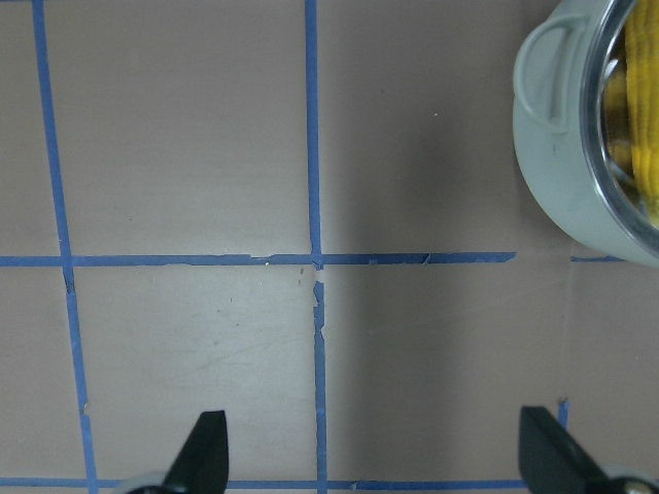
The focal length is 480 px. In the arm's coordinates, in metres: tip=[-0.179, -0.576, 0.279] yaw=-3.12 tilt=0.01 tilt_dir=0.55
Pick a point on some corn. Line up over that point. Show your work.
Corn: pixel (642, 26)
Spot straight below the gripper: (351, 272)
Offset right in the image: about 0.206 m
Offset up in the image: about 0.188 m
Image right, in the arm's axes = (cos(yaw), sin(yaw)) = (cos(-3.12), sin(-3.12)) = (-1.000, -0.022)
Image up, in the arm's axes = (-sin(yaw), cos(yaw)) = (0.022, -1.000)
Move = offset right * image right + offset up * image up = 0.206 * (-1.000, -0.022) + 0.188 * (0.022, -1.000) = (-0.202, -0.193) m
Goal = tip + move = (-0.179, -0.576) + (-0.202, -0.193) = (-0.381, -0.769) m
Distance to move = sqrt((-0.202)^2 + (-0.193)^2) = 0.279 m
Lined up before the move (within 0.02 m)? 0.279 >= 0.02, so no
